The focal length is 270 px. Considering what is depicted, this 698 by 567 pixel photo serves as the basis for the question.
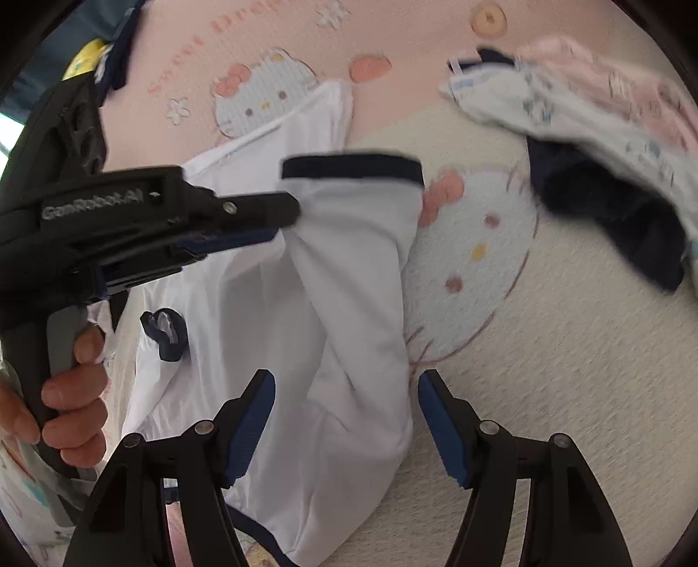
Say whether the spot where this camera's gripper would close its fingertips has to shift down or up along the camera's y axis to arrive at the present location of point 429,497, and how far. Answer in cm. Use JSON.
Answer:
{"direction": "down", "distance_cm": 7.0}

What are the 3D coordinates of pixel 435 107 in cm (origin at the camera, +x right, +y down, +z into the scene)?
(10.0, -22.0, 23.6)

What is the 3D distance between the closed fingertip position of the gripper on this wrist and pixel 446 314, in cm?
6.8

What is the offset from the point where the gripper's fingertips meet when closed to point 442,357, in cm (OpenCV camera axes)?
(5.2, -0.4, 1.3)

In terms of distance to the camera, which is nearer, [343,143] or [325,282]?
[325,282]

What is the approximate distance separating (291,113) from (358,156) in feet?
1.120

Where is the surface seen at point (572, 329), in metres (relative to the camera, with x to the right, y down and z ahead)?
(0.125, 0.017, 0.109)

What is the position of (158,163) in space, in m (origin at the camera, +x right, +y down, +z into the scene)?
(-0.374, -0.269, 0.380)

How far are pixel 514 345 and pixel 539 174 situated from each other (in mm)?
115

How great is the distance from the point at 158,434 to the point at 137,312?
0.268m

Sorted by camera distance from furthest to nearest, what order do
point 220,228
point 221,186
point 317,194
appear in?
point 221,186
point 317,194
point 220,228

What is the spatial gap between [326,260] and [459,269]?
3.41 inches

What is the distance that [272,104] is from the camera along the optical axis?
0.339 m

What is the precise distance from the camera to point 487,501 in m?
0.043

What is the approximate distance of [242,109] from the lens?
339 mm

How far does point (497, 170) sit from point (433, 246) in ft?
0.299

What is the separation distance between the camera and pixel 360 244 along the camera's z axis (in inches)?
5.13

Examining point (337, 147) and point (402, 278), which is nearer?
point (402, 278)

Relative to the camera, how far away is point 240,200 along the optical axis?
98 mm

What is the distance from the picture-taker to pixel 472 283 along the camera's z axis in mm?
151

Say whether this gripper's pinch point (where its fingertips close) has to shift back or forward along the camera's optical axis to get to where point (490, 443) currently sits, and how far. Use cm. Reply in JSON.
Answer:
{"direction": "back", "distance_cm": 6.6}

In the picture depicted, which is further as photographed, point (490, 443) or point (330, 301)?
point (330, 301)

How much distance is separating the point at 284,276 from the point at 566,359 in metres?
0.169

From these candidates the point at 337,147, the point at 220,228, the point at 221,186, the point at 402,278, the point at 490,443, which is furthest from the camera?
the point at 221,186

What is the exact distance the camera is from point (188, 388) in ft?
0.684

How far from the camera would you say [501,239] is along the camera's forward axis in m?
0.151

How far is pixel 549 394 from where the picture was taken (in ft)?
0.341
